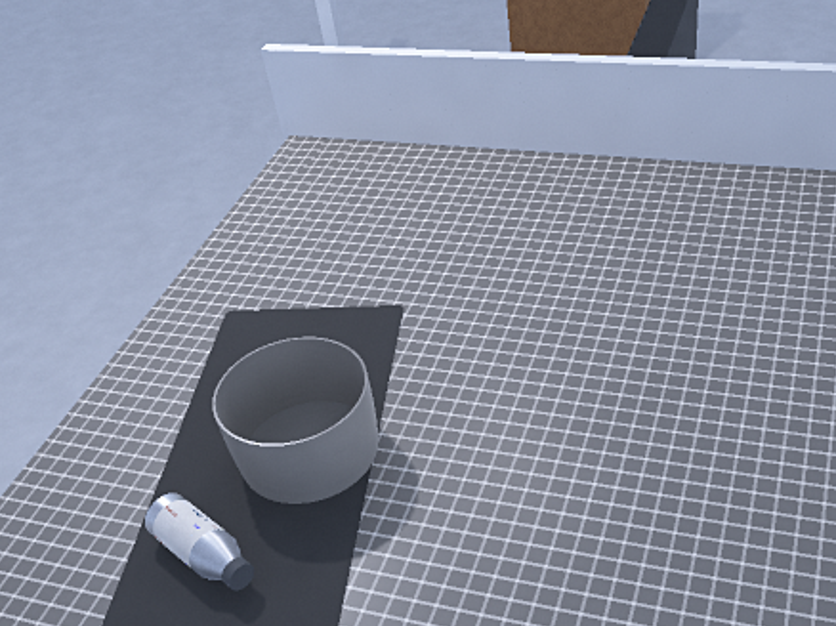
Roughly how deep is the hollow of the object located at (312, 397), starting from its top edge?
roughly 9.4 cm

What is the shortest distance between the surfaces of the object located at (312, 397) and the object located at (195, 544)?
roughly 6.2 cm

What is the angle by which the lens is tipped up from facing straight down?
roughly 52 deg

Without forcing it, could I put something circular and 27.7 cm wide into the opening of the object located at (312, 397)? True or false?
false

